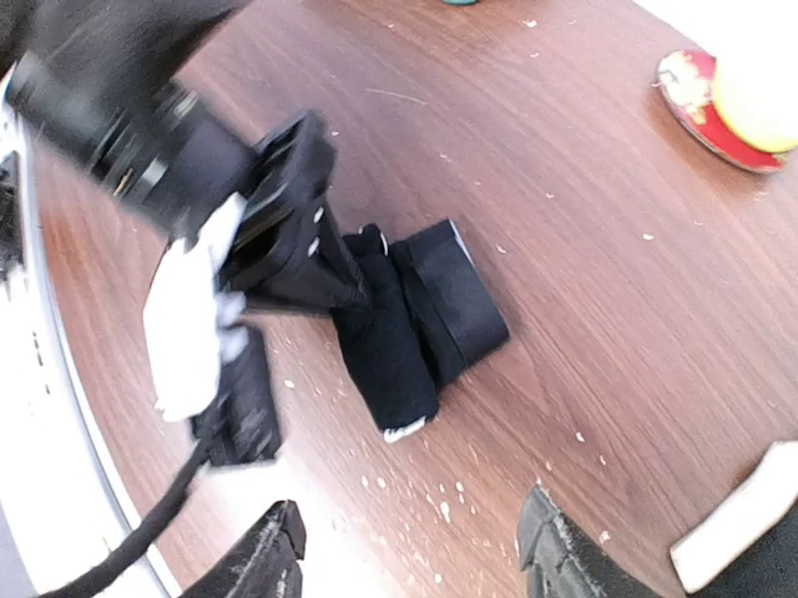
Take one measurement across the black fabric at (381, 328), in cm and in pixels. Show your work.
Physical size ≈ 4.2 cm
Edge pixels: (339, 343), (409, 319)
Size in pixels = √((409 - 339)² + (343 - 319)²) = 74 px
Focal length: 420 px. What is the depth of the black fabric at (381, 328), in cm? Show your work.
Depth = focal length × physical size / size in pixels = 420 × 4.2 / 74 = 23.8 cm
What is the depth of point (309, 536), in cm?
22.2
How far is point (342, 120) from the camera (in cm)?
32.2
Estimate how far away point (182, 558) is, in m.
0.217
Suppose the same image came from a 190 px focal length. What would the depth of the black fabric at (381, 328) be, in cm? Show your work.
Depth = focal length × physical size / size in pixels = 190 × 4.2 / 74 = 10.8 cm
